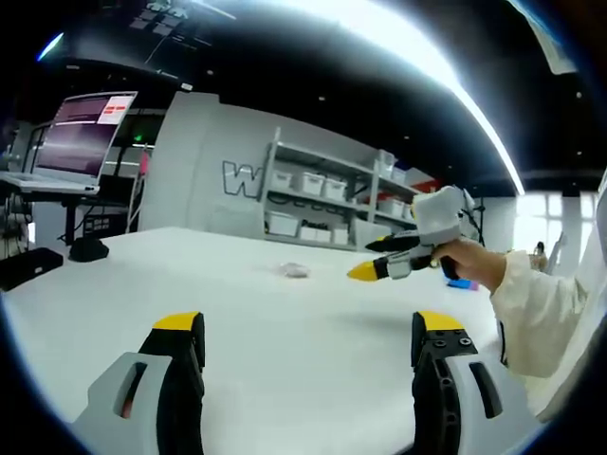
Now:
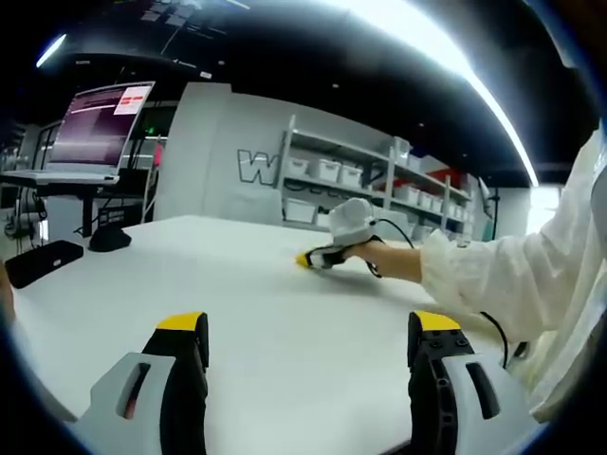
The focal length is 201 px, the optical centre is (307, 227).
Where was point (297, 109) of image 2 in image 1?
[282, 122]
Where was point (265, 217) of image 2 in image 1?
[248, 230]
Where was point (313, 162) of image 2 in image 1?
[297, 175]
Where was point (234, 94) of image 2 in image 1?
[222, 105]
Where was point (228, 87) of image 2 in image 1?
[215, 98]
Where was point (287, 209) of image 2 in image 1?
[271, 223]
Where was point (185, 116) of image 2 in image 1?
[172, 125]
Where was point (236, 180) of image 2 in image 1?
[220, 192]
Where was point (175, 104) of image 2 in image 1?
[164, 113]
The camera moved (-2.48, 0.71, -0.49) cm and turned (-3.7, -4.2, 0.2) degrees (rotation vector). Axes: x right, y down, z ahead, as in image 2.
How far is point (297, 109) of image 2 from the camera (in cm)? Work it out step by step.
Same point in image 1: (282, 122)
Lens distortion: too large to triangulate
Depth by eye ≈ 296.0 cm
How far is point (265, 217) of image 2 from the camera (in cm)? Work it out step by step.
Same point in image 1: (248, 230)
Lens distortion: small
Without the rotation = (248, 230) rotated by (3.7, 4.2, -0.2) degrees = (264, 217)
Shift in x = 264 - 265 = -1 px, too small to triangulate
Depth by eye ≈ 150.8 cm
